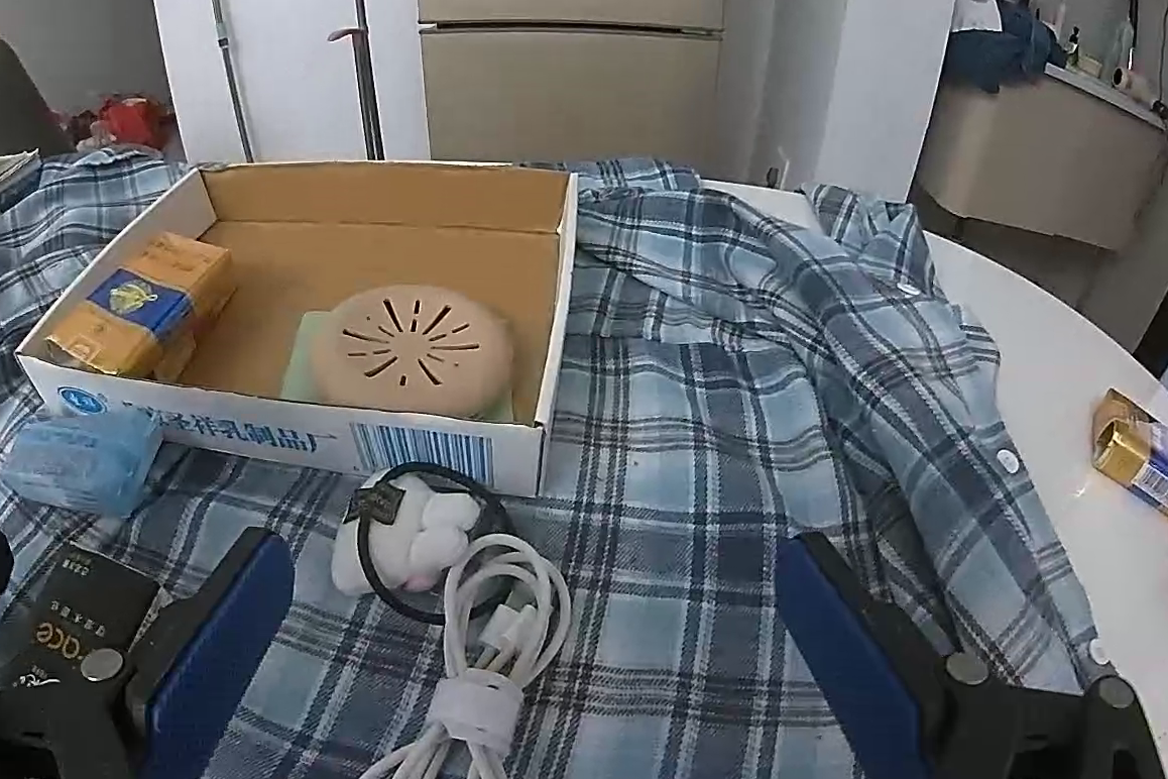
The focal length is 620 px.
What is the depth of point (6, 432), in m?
0.227
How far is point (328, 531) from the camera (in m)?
0.202
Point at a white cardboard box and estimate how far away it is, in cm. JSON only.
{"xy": [430, 442], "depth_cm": 20.1}
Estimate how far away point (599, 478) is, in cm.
22.5
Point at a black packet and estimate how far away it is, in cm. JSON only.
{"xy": [78, 620], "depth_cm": 14.5}
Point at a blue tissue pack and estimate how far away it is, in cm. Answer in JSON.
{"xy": [78, 459], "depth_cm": 18.6}
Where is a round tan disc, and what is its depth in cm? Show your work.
Pixel: (411, 349)
Edges: (314, 338), (513, 358)
Size in pixels = √((513 − 314)² + (358 − 338)²) = 200 px
Physical size ≈ 7.9 cm
Depth = focal length × physical size / size in pixels = 620 × 7.9 / 200 = 24.5 cm
